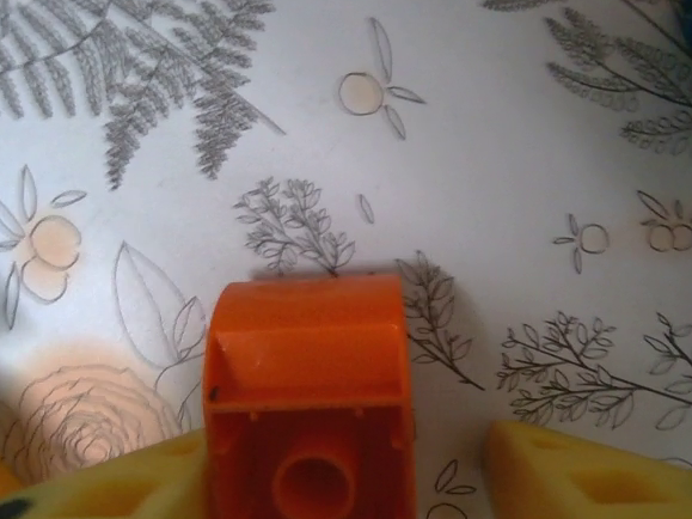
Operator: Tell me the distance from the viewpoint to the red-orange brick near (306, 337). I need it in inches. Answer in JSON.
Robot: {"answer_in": 2.8}
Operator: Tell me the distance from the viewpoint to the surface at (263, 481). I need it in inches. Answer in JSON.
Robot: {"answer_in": 3.1}
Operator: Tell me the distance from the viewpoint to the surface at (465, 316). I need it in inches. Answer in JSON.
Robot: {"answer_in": 3.6}
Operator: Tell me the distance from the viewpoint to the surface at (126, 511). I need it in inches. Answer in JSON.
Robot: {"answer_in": 2.8}
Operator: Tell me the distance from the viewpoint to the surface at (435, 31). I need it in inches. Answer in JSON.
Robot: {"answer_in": 3.4}
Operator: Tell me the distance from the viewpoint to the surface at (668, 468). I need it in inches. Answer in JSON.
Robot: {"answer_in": 2.7}
